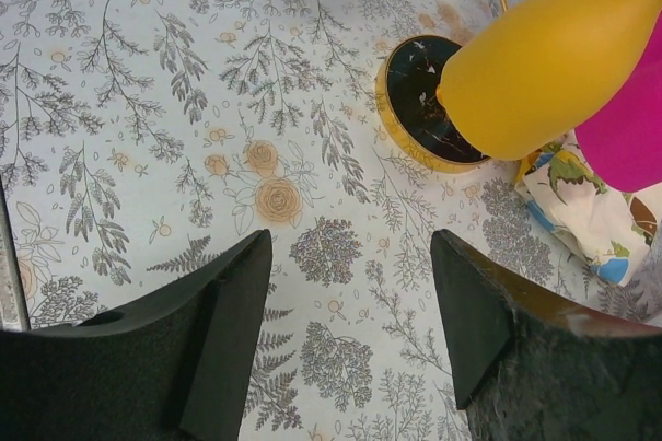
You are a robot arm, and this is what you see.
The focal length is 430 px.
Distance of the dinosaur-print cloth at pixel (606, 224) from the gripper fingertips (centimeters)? 39.1 cm.
